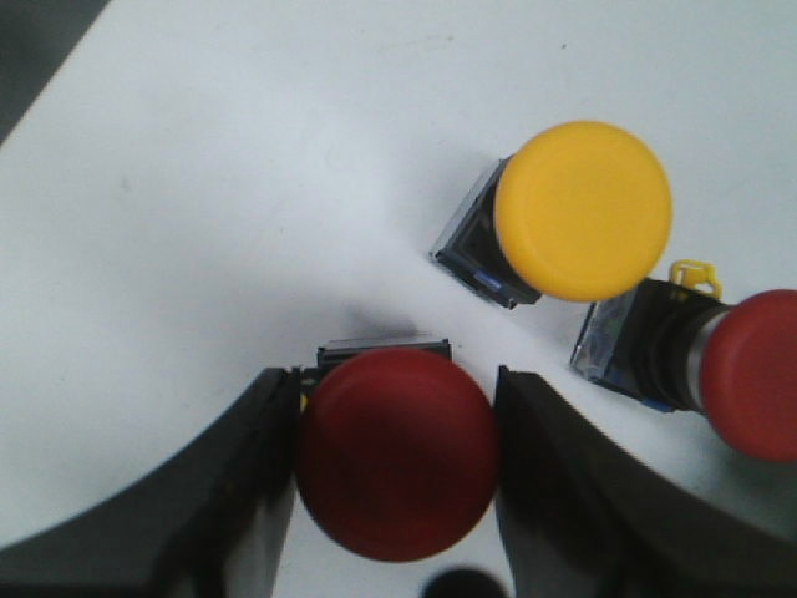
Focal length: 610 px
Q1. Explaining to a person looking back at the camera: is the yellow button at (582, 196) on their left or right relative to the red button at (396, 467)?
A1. left

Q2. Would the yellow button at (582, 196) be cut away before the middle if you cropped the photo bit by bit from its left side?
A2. no

